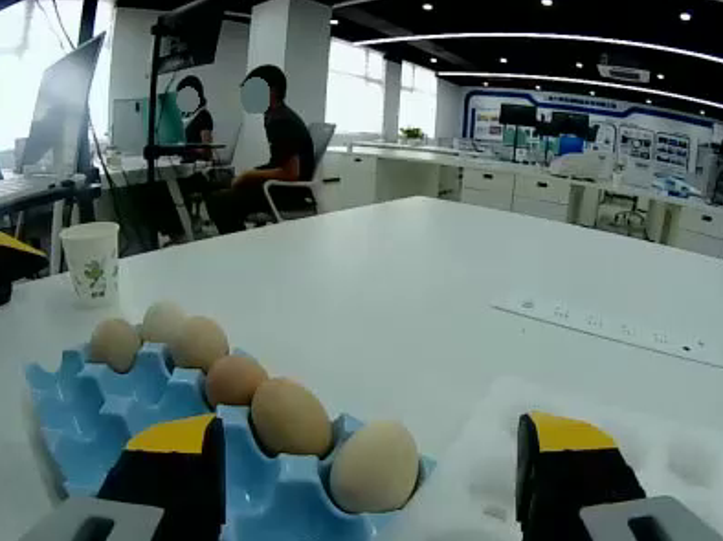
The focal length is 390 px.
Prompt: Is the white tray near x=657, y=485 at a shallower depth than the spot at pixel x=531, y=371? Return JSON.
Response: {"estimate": true}

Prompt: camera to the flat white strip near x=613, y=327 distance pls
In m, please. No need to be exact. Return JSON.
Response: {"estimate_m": 0.37}

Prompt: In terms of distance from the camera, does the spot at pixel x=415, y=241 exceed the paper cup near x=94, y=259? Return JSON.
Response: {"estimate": true}

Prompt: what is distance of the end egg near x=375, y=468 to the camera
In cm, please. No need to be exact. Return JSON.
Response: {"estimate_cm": 16}

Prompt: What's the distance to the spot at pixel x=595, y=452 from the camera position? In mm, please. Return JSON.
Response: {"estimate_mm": 75}

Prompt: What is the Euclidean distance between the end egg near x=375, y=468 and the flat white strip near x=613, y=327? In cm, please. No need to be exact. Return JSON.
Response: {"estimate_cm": 35}

